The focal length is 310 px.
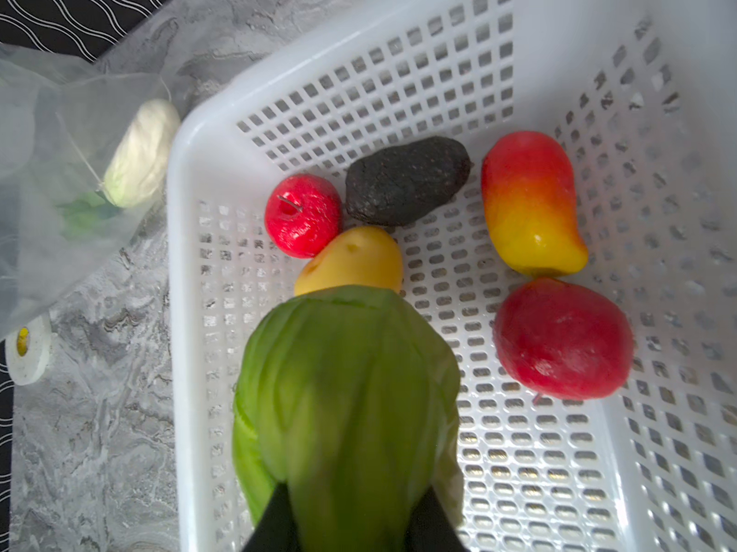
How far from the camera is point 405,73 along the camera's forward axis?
17.2 centimetres

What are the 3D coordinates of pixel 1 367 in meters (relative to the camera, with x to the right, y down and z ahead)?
(-0.628, 0.147, 0.494)

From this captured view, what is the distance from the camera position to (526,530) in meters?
0.20

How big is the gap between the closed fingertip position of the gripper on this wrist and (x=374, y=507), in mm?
37

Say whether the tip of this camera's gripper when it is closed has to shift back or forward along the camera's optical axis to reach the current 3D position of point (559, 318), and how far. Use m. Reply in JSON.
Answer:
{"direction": "forward", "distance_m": 0.053}

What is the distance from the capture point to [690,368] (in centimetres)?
13.0

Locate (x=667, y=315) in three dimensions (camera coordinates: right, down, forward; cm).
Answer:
(12.5, 1.5, 13.9)

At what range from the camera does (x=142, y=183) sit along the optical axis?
1.084 ft

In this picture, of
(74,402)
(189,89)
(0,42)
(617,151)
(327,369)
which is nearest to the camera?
(327,369)

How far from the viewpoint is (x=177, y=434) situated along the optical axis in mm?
177

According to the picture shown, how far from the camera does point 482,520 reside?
0.683 ft

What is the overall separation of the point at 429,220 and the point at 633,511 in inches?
7.63

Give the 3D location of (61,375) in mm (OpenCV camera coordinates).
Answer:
(-431, 131, 412)

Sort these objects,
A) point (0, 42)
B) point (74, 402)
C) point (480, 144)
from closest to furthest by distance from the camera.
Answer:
1. point (480, 144)
2. point (74, 402)
3. point (0, 42)

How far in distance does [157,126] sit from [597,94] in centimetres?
37.1

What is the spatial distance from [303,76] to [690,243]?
0.18 metres

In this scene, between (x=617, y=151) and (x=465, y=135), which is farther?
(x=465, y=135)

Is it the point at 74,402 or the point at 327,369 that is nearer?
the point at 327,369

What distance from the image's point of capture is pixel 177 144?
0.19 m

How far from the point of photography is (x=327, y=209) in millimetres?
215

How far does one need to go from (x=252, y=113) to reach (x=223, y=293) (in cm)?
10.9

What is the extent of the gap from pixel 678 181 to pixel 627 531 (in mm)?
176

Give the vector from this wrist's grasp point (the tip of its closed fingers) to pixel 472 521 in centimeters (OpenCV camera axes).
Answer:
(7.3, 10.2, 11.5)

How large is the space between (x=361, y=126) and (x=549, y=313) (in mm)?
150

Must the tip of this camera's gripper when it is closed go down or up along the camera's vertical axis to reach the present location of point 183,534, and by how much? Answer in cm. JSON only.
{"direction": "down", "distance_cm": 8.6}

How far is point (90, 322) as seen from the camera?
39.4cm

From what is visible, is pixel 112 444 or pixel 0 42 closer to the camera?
pixel 112 444
